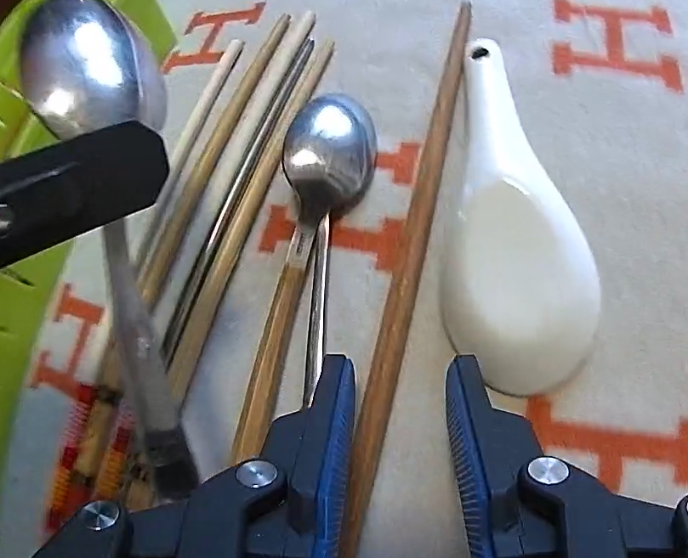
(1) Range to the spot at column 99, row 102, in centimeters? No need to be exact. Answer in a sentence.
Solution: Measured from the camera, the spot at column 99, row 102 is 10 centimeters away.
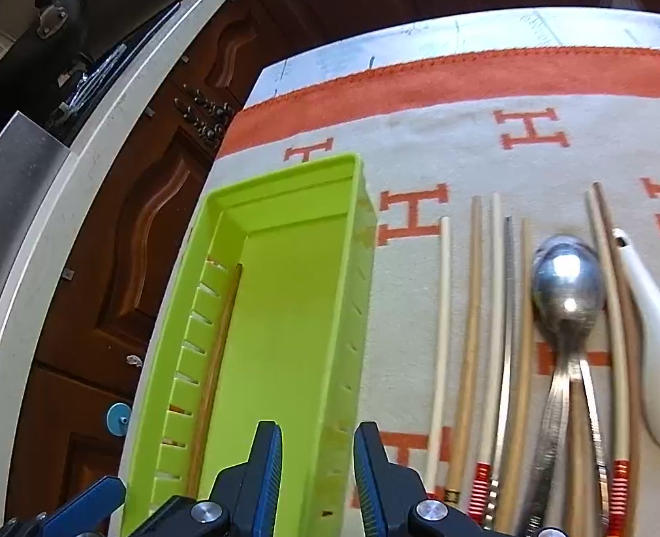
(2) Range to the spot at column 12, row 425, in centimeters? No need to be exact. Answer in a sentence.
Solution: Measured from the camera, the spot at column 12, row 425 is 24 centimeters away.
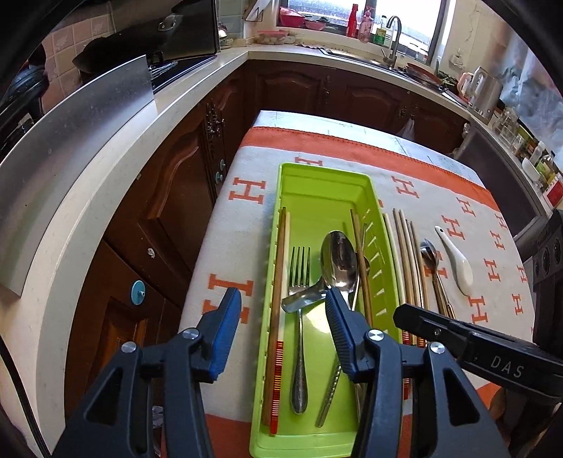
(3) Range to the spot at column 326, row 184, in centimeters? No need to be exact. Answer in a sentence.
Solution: Measured from the camera, the spot at column 326, row 184 is 27 centimeters away.
